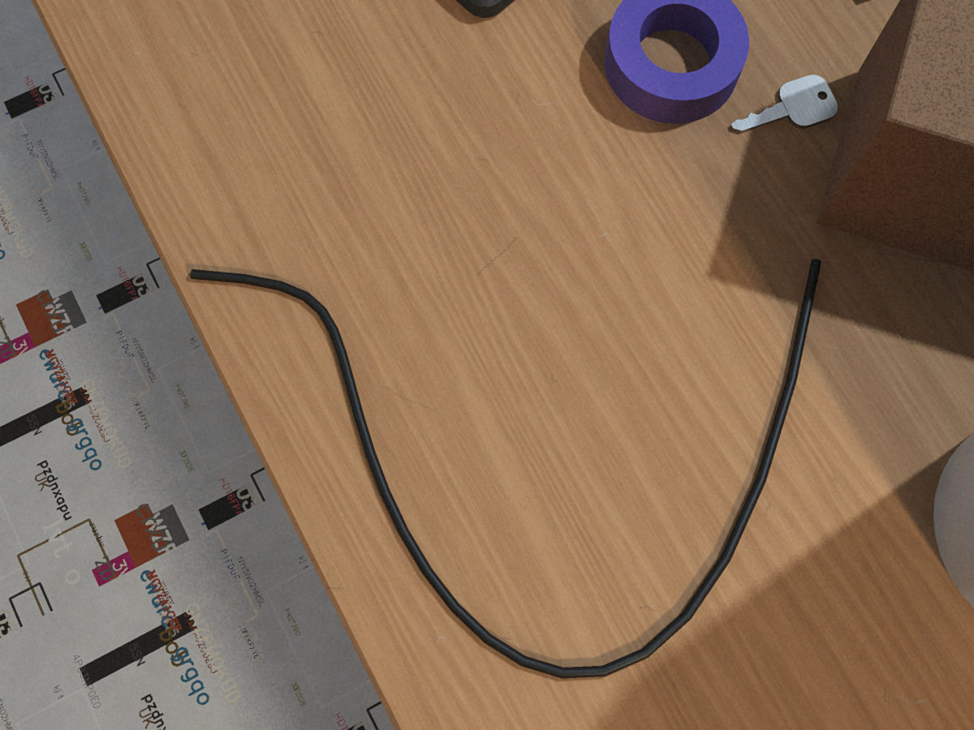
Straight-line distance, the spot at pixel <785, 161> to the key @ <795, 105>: 2.5 cm.
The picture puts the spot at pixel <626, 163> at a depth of 48.6 cm.
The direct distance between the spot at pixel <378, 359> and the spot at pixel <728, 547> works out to 14.8 cm.
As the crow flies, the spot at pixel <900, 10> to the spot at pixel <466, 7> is 17.3 cm.
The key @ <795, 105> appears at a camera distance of 49.2 cm.
